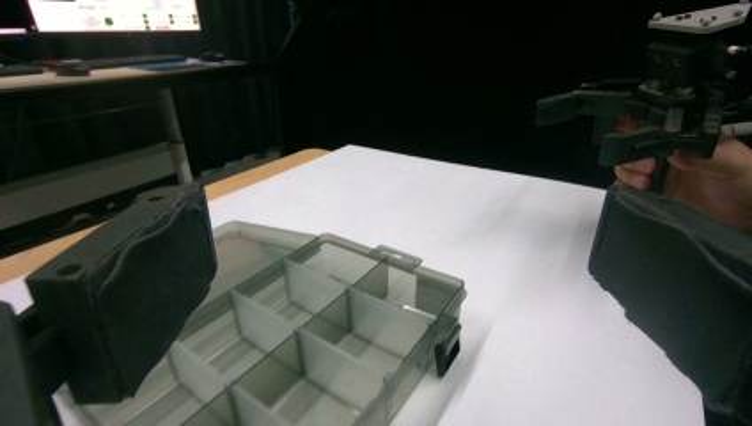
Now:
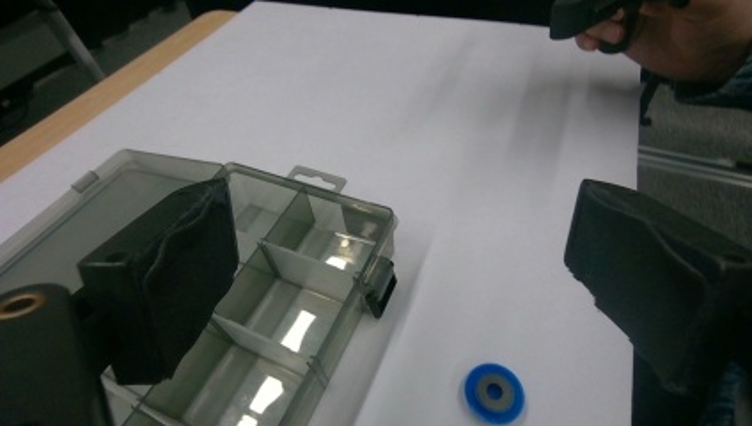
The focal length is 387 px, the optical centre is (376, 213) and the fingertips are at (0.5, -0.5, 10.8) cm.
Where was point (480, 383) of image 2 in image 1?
out of view
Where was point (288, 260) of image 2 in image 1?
[368, 308]
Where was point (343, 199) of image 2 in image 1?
[420, 270]
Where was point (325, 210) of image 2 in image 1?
[401, 283]
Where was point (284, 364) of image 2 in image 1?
[349, 401]
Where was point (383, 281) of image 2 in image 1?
[451, 339]
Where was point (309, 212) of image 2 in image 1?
[385, 284]
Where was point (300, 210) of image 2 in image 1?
[380, 276]
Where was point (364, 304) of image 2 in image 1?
[432, 355]
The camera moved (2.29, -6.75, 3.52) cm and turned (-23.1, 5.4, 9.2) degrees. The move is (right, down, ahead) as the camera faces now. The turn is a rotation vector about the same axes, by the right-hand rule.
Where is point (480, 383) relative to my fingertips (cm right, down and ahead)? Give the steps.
Same point in image 1: out of view, so can't triangulate
Depth ≈ 19.8 cm
Right of the camera = (x - centre x) × depth / focal length = (480 - 376) × 19.8 / 387 = 5.3 cm
Down from the camera = (y - centre y) × depth / focal length = (383 - 213) × 19.8 / 387 = 8.7 cm
Offset = (right, down, depth) - fingertips = (5.3, 8.7, 19.8) - (0.5, -0.5, 10.8) = (4.8, 9.2, 9.0) cm
Between the fingers? no
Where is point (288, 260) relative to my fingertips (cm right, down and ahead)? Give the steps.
Same point in image 1: (368, 308)
Lens distortion: small
Without the rotation = (368, 308) rotated by (23.1, -5.4, -9.2) degrees = (334, 153)
Shift in y = 153 - 260 = -107 px
Pixels from centre = 153 - 213 = -60 px
Depth = (focal length × move down - pixels from centre × move ahead) / shift = (387 × (-6.75) - (-60) × 3.52) / (-107) = (-2612.25 - (-211.2)) / (-107) = -2401.05 / (-107) = 22.4 cm
Right of the camera = (x - centre x) × depth / focal length = (288 - 376) × 22.4 / 387 = -5.1 cm
Down from the camera = (y - centre y) × depth / focal length = (260 - 213) × 22.4 / 387 = 2.7 cm
Offset = (right, down, depth) - fingertips = (-5.1, 2.7, 22.4) - (0.5, -0.5, 10.8) = (-5.6, 3.2, 11.6) cm
Between the fingers? no
